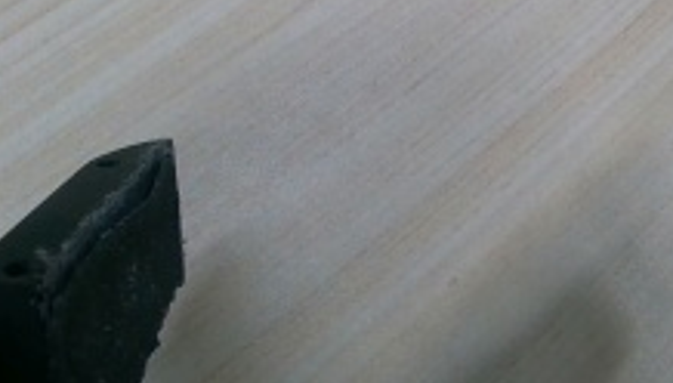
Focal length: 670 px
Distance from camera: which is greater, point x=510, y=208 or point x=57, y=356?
point x=510, y=208
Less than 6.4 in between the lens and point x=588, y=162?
yes
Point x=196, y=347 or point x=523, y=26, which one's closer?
Closer: point x=196, y=347
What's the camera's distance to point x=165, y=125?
4.9 in or so.
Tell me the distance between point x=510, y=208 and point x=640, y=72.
About 1.6 in apart.
